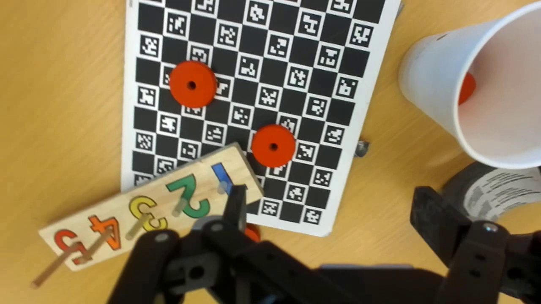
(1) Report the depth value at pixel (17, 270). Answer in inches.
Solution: 12.8 inches
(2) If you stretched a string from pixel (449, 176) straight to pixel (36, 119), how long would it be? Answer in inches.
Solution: 14.9 inches
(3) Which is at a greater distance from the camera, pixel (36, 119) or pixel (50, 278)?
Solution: pixel (50, 278)
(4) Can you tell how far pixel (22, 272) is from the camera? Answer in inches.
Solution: 12.8 inches
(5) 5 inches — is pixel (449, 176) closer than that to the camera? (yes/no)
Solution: no
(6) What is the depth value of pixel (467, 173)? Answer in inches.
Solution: 11.3 inches
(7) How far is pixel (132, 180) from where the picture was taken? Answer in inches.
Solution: 11.2 inches
